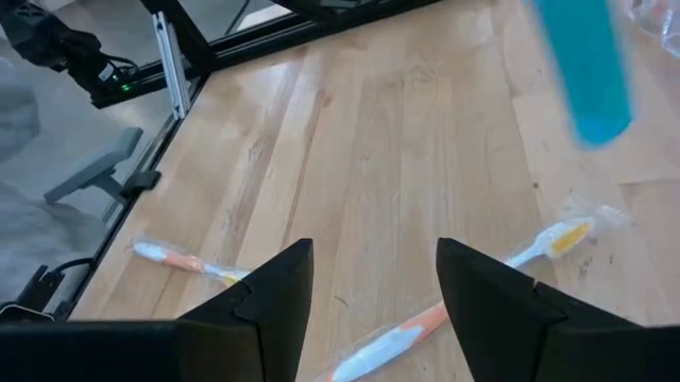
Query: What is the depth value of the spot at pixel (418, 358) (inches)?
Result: Approximately 7.7 in.
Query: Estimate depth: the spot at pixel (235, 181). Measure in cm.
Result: Roughly 36.0 cm.
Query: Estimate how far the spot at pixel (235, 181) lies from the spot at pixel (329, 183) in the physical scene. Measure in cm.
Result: Approximately 11.5 cm.
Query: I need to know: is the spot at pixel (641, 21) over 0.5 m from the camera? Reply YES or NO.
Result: NO
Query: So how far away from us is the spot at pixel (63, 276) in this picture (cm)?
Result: Its depth is about 35.2 cm.
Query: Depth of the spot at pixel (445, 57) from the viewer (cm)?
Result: It's roughly 35.3 cm from the lens.
